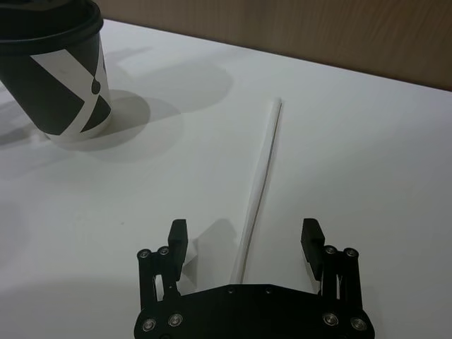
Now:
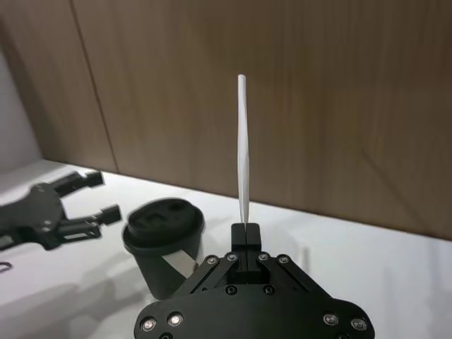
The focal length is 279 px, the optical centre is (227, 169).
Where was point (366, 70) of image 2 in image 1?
out of view
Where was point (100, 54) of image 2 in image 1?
out of view
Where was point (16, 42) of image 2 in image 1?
out of view
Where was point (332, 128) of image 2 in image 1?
out of view
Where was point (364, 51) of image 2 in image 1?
out of view
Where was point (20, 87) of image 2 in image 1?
out of view
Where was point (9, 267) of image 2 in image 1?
out of view
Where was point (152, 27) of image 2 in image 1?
out of view
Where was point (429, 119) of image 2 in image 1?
out of view
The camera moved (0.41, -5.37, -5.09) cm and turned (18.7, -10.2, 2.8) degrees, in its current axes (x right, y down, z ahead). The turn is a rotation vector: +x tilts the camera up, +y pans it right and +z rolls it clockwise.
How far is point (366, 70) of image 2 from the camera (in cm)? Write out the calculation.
In image 1: out of view, so can't triangulate
Depth ~ 32.9 cm
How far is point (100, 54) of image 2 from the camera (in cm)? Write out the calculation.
In image 1: out of view, so can't triangulate
Depth ~ 52.0 cm
